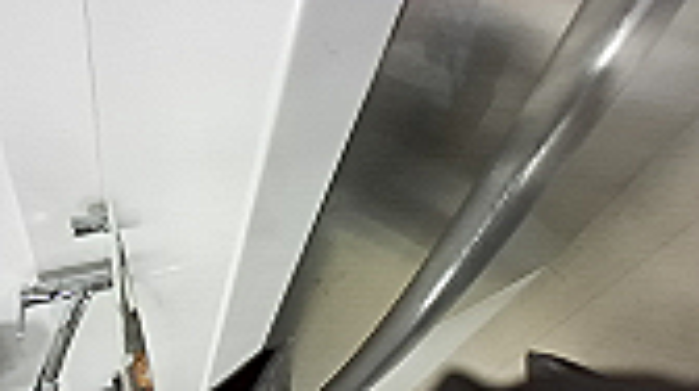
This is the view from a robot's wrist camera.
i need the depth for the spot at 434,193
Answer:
21.9 cm or so.
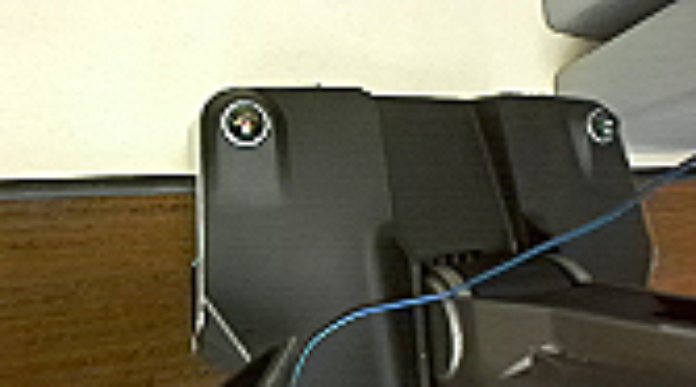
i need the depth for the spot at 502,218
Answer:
54.3 cm or so.
